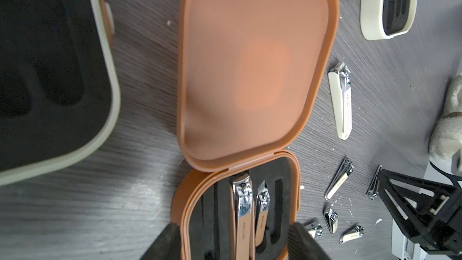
Q1. how far is the lid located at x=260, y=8 in front of gripper along the direction its pointing
Report lengths in mm.
A1. Approximately 51 millimeters

Q2. How much further along its pointing direction must the tool tip go to reach the level of the brown-handled clipper located at x=242, y=190, in mm?
A2. Approximately 42 millimeters

Q3. In the wrist camera image, what side-to-side and up-down translation aligns the tool tip with the lid, in mm?
A3. Right: 15 millimeters; up: 90 millimeters

